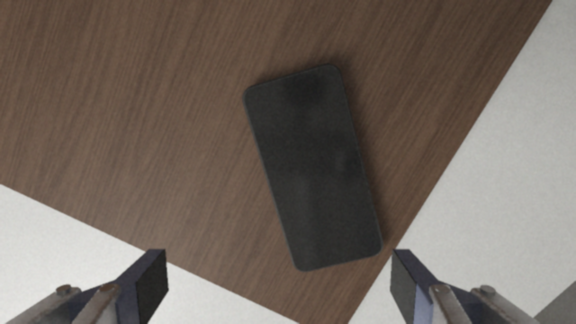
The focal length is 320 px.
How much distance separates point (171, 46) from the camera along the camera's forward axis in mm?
222

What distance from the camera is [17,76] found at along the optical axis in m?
0.232

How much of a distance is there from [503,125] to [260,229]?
19.0 centimetres

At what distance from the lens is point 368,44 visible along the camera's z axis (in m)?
0.216

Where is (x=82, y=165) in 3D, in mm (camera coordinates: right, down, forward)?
(-156, 2, 244)

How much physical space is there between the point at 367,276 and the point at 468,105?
146 mm

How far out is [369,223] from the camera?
0.234 metres

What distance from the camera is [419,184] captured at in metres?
0.235

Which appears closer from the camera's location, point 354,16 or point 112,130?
point 354,16

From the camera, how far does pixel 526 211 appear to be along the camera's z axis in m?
0.238

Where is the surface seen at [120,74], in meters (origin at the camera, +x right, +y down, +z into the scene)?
(-0.119, -0.062, 0.228)

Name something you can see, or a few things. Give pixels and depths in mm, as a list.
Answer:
- phone [314,167]: 228 mm

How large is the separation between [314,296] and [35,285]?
0.235 m

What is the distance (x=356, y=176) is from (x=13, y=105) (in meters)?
0.256

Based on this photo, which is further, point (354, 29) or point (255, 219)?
point (255, 219)

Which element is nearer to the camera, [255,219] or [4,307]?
[255,219]

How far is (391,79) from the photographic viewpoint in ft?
0.722

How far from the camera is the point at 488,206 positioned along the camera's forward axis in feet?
0.782
